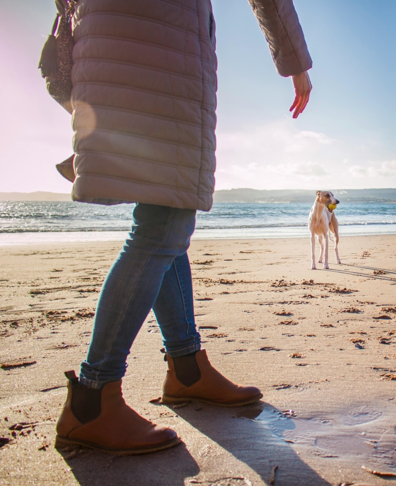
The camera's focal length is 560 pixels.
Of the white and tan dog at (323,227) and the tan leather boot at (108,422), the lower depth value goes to the tan leather boot.
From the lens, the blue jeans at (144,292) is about 1.25 meters away.
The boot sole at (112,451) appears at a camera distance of 1.20 meters.
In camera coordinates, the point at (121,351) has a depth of 1.24 meters.
